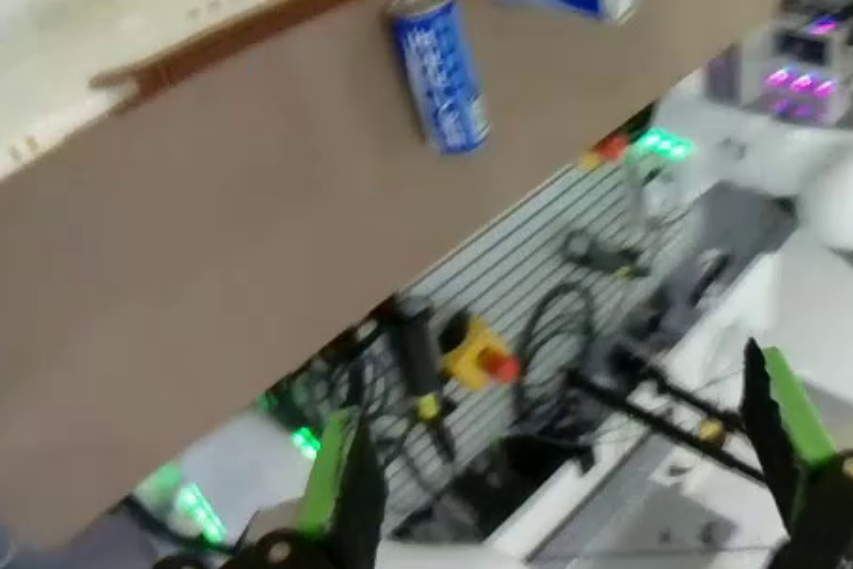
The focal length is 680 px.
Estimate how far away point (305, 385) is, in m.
0.696
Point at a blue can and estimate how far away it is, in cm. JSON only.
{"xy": [426, 16], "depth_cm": 48.9}
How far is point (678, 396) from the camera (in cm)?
116.3
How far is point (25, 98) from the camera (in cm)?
22.5
